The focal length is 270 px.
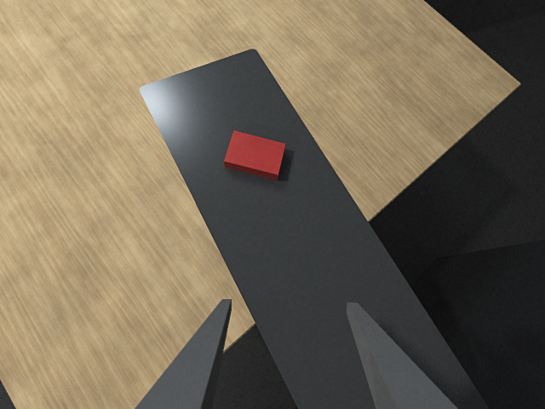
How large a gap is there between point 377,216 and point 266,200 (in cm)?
79.5

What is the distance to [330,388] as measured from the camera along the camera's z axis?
0.322 metres

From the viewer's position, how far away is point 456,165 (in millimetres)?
1168

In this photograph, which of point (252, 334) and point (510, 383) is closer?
point (510, 383)

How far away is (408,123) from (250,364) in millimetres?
815

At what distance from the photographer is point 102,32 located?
17.42 inches

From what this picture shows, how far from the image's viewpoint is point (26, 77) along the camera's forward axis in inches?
15.91

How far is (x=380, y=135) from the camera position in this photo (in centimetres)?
43.9

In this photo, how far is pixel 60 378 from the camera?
0.977 ft

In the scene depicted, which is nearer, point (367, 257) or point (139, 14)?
point (367, 257)

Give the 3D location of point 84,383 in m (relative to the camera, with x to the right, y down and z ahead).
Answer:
(-0.207, 0.197, 0.299)

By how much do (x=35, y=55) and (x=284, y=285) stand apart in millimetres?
510

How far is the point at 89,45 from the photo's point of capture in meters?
0.432

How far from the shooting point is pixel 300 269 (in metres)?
0.360

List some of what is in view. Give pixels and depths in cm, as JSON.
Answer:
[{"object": "box", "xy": [255, 155], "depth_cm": 38.1}]

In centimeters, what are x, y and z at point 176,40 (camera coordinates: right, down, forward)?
(-16.0, -27.4, 45.3)

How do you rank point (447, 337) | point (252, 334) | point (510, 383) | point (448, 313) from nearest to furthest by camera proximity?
point (510, 383)
point (447, 337)
point (448, 313)
point (252, 334)

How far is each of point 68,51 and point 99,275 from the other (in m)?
0.356
